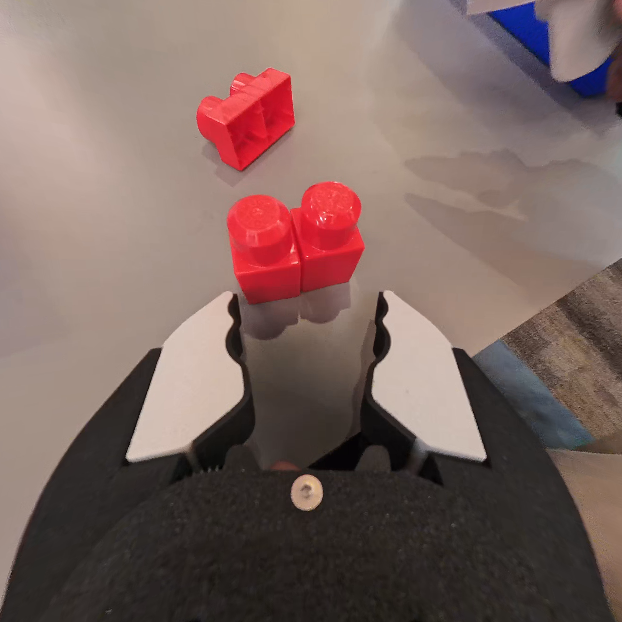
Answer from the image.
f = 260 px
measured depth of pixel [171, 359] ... 0.084 m
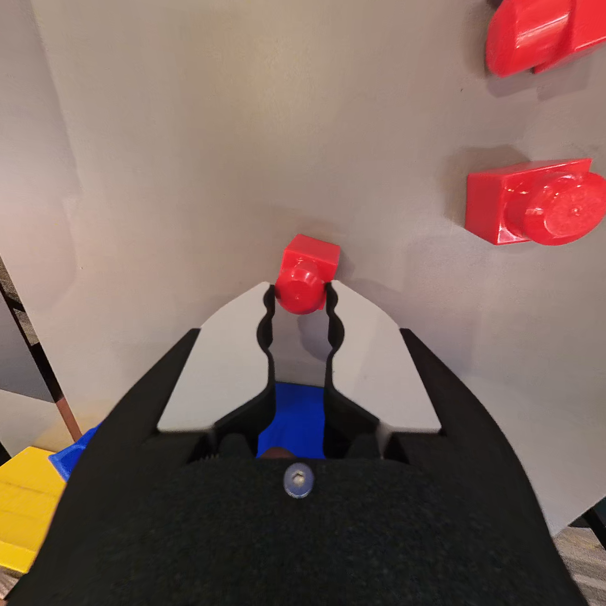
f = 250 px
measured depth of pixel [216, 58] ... 0.140 m
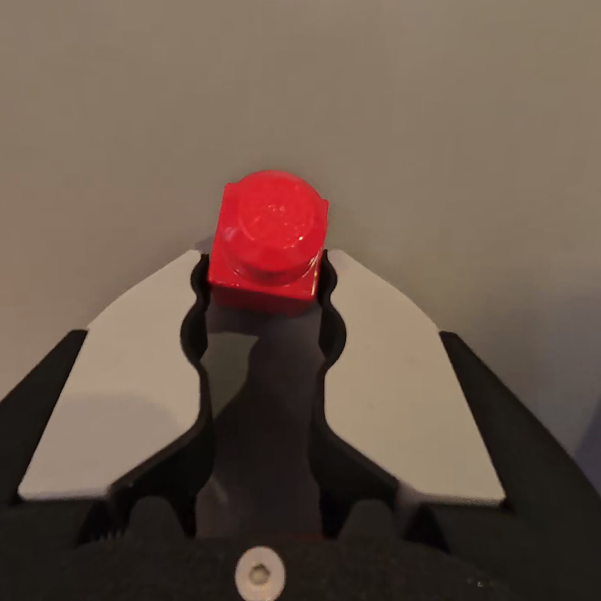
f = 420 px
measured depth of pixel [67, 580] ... 0.047 m
